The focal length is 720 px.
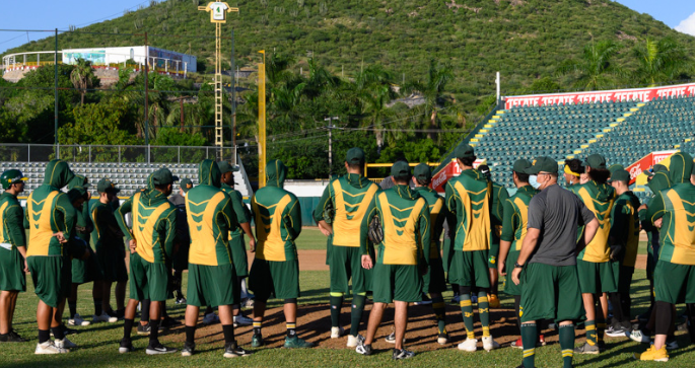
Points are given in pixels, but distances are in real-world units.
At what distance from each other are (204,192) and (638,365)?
15.7 feet

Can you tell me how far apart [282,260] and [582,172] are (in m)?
3.63

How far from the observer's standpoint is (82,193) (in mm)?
9210

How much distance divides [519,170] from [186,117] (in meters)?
58.1

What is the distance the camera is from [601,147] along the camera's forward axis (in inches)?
1520

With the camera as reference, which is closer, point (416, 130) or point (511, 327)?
point (511, 327)

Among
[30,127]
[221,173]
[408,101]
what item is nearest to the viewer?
[221,173]

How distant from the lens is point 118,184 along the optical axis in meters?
36.3

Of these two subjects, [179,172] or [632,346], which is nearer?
[632,346]

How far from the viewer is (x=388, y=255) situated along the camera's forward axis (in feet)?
24.8

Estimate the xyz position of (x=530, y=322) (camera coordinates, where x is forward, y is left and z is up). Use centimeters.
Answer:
(658, -168, -128)

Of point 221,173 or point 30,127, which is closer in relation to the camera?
point 221,173

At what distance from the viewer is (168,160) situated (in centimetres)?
3796

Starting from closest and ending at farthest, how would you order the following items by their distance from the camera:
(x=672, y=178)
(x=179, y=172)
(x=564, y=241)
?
(x=564, y=241) < (x=672, y=178) < (x=179, y=172)

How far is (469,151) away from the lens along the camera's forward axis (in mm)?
8308

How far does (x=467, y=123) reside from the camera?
2564 inches

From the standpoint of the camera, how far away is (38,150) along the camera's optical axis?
3637cm

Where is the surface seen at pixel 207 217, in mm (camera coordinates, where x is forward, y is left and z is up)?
(7560, 1466, -351)

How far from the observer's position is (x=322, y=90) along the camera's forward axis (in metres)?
67.0

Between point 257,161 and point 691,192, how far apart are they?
52396 millimetres

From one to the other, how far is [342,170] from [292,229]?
5238cm

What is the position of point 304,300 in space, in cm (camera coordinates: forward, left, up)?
(1231, 73, -200)

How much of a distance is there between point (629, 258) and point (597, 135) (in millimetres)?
33296
